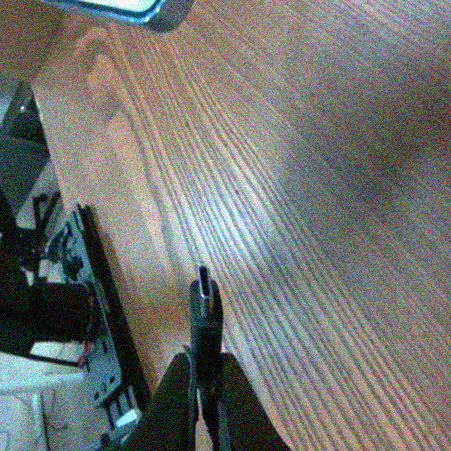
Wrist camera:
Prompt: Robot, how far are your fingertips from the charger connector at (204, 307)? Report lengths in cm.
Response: 1.7 cm.

